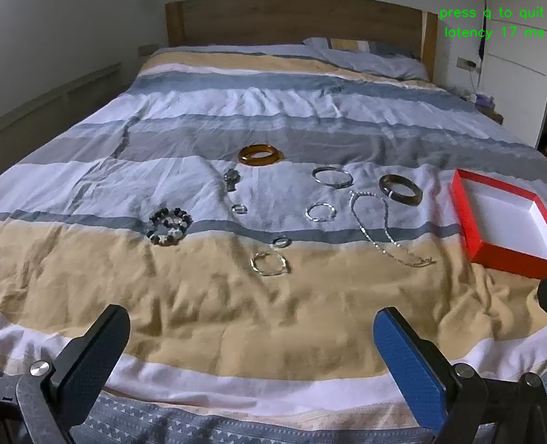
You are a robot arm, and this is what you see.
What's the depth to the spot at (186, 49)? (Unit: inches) 55.1 in
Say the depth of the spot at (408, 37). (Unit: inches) 59.2 in
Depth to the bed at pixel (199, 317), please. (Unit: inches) 10.2 in
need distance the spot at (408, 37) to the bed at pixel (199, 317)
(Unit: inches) 82.2 in
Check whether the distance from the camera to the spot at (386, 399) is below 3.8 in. No
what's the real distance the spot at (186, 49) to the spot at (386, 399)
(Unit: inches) 69.7 in
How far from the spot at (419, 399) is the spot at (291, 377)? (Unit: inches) 6.5 in
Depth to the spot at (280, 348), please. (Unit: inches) 9.0 in
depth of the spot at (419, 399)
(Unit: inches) 2.6 in
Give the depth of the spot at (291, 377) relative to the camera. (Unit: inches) 8.3 in
